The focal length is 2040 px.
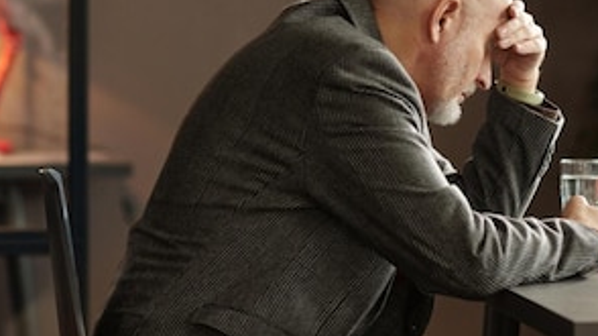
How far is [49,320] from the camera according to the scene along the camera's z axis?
17.0ft

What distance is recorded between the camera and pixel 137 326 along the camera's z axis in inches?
107

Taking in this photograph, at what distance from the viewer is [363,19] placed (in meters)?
2.90

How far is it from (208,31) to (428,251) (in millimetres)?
3440

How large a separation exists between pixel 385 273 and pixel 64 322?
441 mm

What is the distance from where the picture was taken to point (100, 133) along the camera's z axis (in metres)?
5.98

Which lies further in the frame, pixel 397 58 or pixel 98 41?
pixel 98 41

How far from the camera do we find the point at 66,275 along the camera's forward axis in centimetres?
264

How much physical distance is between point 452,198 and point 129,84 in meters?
3.46

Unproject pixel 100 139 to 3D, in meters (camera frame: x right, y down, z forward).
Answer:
(-0.58, -0.08, 5.99)

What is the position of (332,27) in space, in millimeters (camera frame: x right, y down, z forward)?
(46, -193, 2798)

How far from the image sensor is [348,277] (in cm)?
272

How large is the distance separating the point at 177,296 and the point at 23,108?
8.14 feet

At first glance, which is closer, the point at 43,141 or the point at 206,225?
the point at 206,225

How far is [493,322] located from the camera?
131 inches

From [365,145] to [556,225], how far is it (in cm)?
32

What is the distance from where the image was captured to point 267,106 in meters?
2.74

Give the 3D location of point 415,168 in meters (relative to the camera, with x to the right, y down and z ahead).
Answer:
(0.15, 0.00, 2.63)

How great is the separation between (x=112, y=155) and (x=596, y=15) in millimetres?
1496

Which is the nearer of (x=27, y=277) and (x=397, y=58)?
(x=397, y=58)

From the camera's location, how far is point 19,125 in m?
5.09
